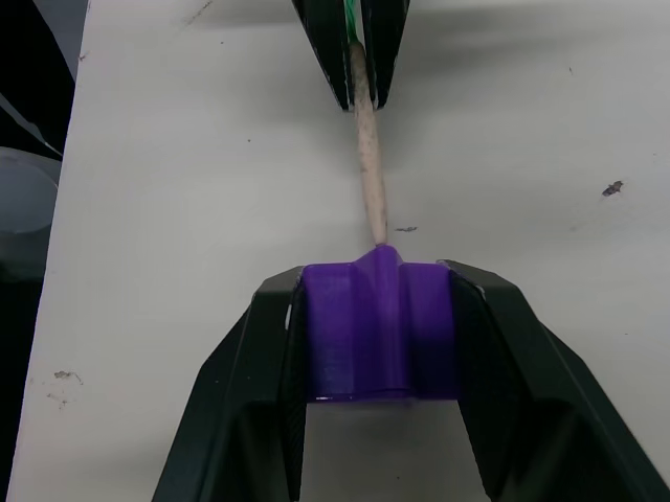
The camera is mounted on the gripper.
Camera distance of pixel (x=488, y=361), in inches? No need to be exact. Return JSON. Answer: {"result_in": 3}
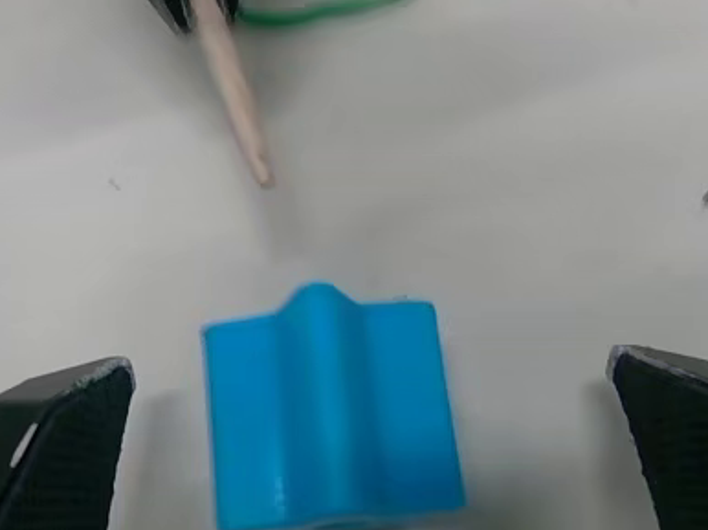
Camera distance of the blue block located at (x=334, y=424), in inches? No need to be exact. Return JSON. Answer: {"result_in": 3}
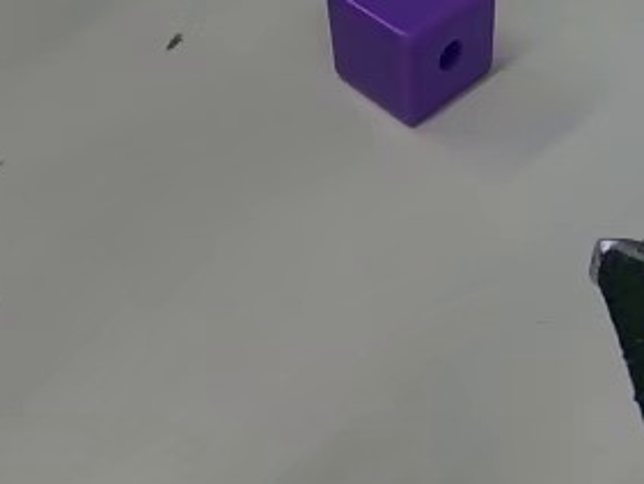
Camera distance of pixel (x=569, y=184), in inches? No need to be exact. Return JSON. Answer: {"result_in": 8}
